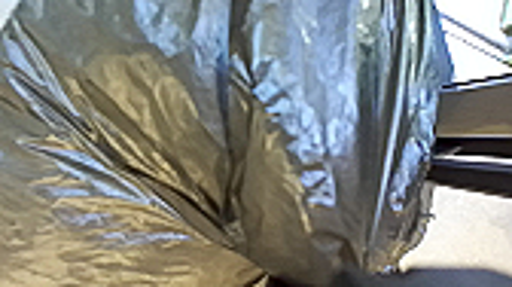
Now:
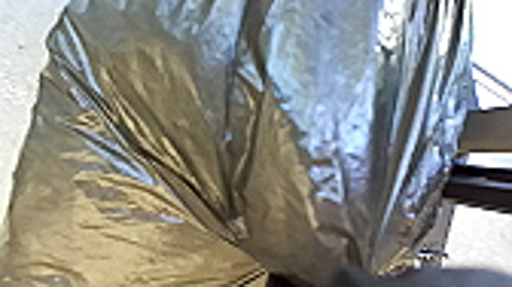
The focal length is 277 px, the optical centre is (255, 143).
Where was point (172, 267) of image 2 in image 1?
out of view
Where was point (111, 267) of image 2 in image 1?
out of view
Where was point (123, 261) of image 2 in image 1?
out of view
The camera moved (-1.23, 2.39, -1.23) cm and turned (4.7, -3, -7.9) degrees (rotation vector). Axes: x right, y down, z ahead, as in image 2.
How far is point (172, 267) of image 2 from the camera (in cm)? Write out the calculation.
In image 1: out of view, so can't triangulate
Depth ~ 14.2 cm
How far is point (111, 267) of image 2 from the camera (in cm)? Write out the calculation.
In image 1: out of view, so can't triangulate
Depth ~ 14.3 cm
